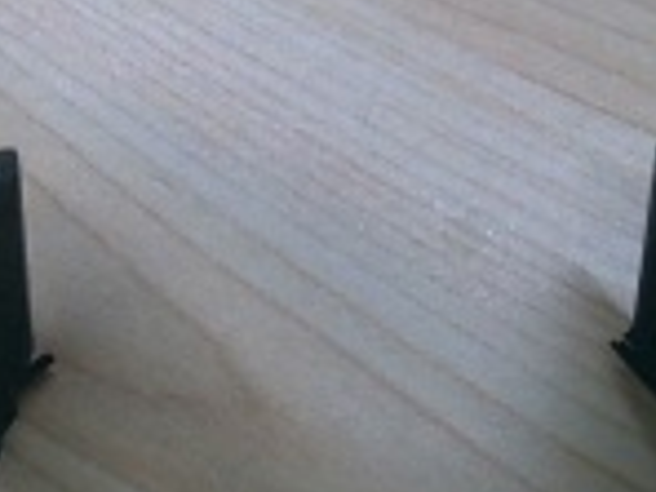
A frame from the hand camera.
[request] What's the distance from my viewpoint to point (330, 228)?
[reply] The distance between the lens and point (330, 228) is 11.5 centimeters.
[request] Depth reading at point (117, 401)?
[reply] Seen from the camera, point (117, 401) lies at a depth of 10.6 centimeters.
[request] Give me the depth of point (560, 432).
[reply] Relative to the camera, point (560, 432) sits at a depth of 10.8 centimeters.
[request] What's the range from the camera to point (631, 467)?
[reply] From the viewpoint of this photo, point (631, 467) is 10.8 centimeters away.
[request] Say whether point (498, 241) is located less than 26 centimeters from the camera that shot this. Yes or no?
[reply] yes
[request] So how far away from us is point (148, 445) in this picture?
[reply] The range from the camera to point (148, 445) is 10.4 centimeters.
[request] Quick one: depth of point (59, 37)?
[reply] Point (59, 37) sits 12.4 centimeters from the camera.
